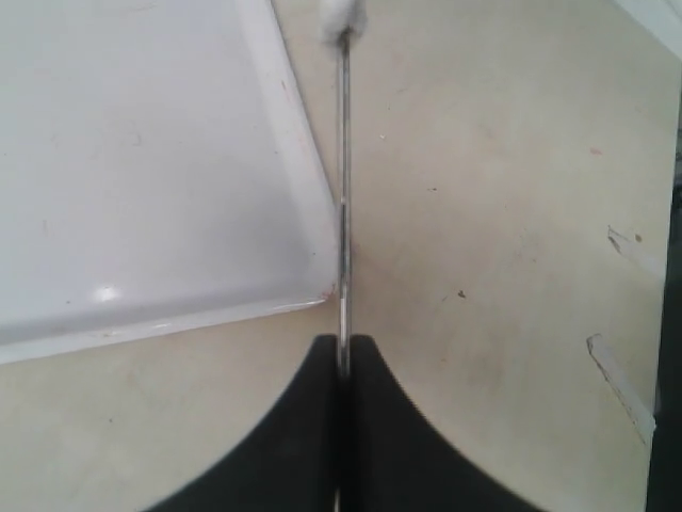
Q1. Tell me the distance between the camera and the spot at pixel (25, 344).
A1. 20.2 centimeters

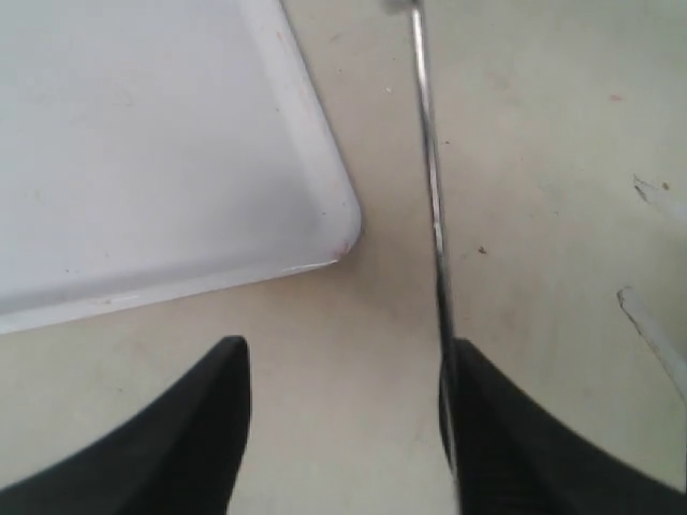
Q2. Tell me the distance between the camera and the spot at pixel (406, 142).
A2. 31.2 centimeters

